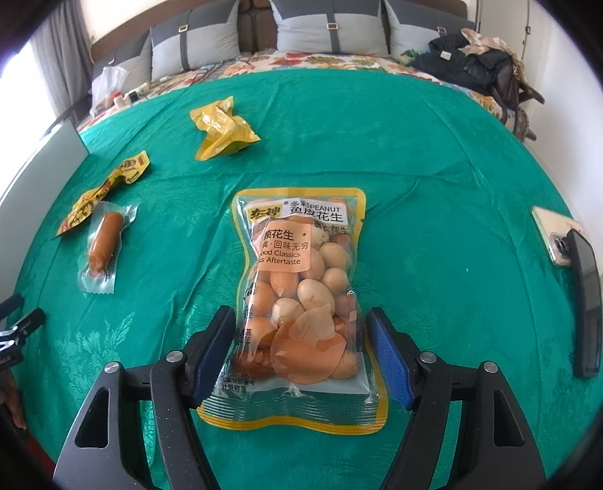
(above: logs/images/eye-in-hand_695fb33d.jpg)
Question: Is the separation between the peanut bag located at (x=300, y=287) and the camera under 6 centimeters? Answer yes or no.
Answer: No

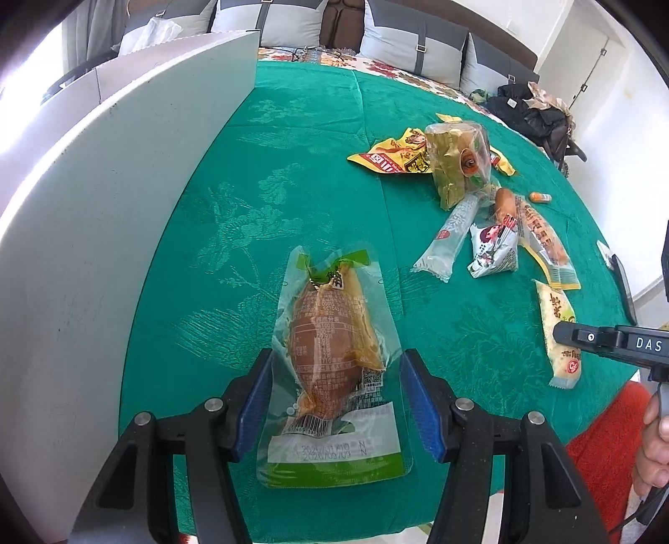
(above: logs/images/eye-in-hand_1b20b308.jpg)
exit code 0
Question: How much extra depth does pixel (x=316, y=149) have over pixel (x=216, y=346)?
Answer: About 9.9 centimeters

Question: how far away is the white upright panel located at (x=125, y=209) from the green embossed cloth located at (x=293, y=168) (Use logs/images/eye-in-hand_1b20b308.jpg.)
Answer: About 14.3 centimeters

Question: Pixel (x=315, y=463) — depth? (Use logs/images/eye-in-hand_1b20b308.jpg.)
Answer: About 8.6 centimeters

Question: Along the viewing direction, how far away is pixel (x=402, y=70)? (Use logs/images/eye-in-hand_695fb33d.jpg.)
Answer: About 65.9 centimeters

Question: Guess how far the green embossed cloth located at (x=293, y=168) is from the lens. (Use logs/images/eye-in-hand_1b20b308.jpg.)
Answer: About 20.1 centimeters

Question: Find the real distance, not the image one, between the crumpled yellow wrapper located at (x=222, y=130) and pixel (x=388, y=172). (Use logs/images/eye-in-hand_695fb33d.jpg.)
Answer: About 16.4 centimeters

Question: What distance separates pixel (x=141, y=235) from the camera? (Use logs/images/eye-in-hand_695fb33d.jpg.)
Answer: About 16.7 centimeters

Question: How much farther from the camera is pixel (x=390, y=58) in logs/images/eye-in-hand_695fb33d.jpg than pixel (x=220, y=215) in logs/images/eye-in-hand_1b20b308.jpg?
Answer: 63.1 centimeters

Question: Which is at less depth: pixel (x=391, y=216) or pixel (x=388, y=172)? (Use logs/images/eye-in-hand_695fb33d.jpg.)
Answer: Pixel (x=391, y=216)

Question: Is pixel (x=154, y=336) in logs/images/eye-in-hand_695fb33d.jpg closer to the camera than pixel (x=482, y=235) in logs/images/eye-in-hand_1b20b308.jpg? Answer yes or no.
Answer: Yes

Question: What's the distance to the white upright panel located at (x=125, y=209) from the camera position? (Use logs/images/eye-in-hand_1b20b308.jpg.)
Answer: About 9.3 centimeters

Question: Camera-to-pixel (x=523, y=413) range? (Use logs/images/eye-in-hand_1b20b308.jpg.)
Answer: About 13.5 centimeters

